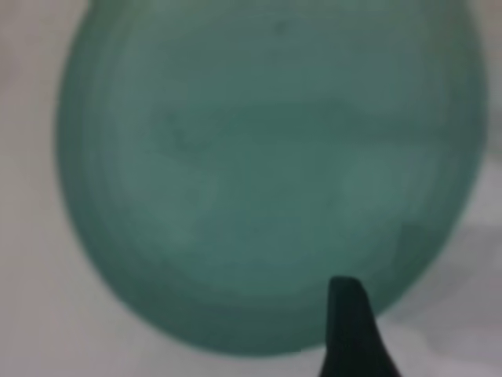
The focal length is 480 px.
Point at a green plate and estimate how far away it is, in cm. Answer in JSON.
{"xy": [256, 149], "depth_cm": 22.9}
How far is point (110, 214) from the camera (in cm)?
26.4
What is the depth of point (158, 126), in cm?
25.1
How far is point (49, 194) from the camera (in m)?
0.28
